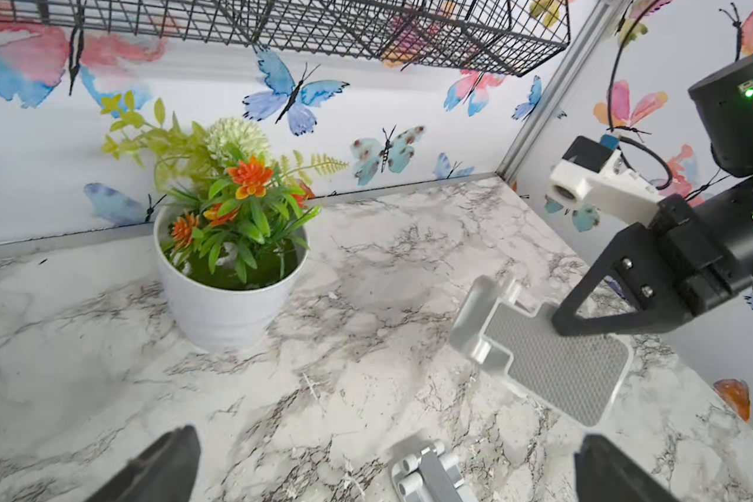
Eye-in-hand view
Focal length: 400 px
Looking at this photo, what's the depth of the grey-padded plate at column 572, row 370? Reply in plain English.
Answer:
The camera is 0.264 m from the grey-padded plate at column 572, row 370.
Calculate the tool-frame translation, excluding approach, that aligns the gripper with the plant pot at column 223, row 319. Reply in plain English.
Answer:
To line the gripper up with the plant pot at column 223, row 319 in its own frame, it should move 0.131 m to the left and 0.128 m down.
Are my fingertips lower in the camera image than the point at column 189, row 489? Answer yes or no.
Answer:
No.
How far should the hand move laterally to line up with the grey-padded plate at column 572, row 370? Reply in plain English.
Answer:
Approximately 0.128 m to the right.
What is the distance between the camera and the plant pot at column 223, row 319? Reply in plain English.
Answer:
0.332 m.
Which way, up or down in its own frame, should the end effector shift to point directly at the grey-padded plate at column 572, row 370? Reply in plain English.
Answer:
For pointing at the grey-padded plate at column 572, row 370, the required vertical shift in gripper coordinates is down.
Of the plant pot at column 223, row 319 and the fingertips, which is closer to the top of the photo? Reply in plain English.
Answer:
The plant pot at column 223, row 319 is nearer the top of the photo than the fingertips.
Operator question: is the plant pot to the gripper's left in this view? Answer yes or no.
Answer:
Yes
